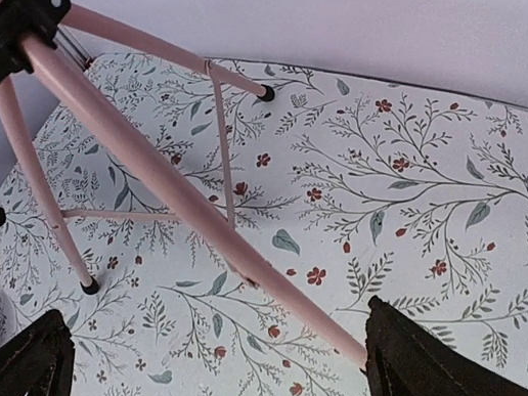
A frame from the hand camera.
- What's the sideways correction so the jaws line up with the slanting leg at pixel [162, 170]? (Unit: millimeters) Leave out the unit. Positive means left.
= 22
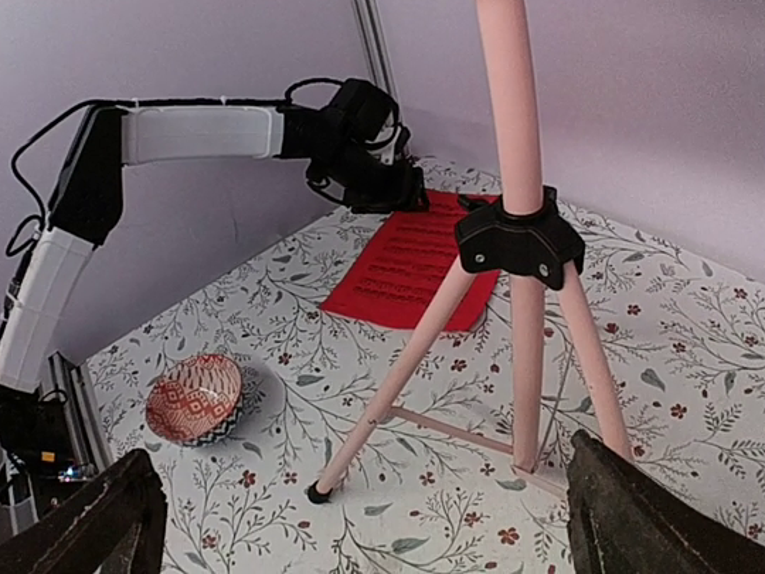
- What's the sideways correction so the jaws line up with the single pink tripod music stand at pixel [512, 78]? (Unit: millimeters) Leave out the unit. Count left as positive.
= -58
